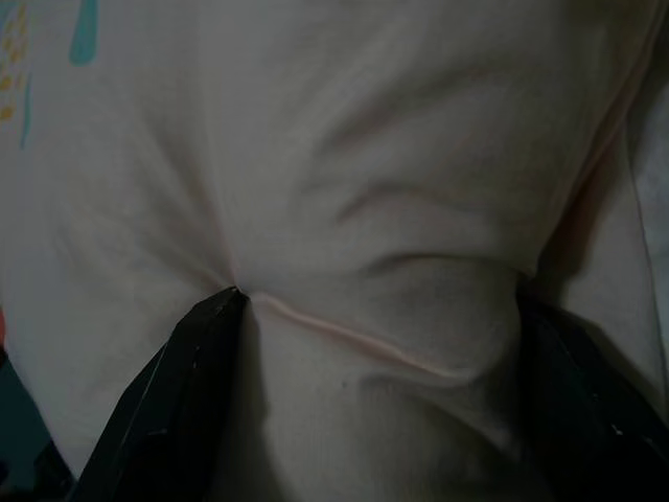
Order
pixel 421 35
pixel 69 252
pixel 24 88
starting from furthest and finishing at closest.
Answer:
pixel 24 88
pixel 69 252
pixel 421 35

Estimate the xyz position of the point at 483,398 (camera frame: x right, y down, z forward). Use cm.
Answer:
(2.7, 2.7, 7.6)

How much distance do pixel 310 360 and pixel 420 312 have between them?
2.4cm

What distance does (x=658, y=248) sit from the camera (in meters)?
0.080

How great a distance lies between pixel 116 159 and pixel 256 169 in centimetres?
5.6

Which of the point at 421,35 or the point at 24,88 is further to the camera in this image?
the point at 24,88

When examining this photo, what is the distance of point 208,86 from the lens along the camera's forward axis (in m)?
0.094

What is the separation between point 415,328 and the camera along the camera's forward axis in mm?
74

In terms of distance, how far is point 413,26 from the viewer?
0.213 ft

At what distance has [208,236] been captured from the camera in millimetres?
106

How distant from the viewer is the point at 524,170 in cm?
7.4

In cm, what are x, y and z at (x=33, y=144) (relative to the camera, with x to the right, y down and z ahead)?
(-10.5, -3.6, 14.7)

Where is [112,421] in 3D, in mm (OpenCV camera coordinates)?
(-36, 29, 68)

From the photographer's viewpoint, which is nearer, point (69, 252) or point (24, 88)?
point (69, 252)

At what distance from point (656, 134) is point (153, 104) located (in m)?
0.113

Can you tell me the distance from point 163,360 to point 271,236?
31 mm

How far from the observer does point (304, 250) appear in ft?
0.262

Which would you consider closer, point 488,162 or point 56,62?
point 488,162

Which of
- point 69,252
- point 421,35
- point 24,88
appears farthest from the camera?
point 24,88

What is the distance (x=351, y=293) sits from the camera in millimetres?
76

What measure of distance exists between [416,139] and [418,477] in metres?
0.058

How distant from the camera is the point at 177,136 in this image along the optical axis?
4.16 inches

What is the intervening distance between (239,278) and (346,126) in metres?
0.047
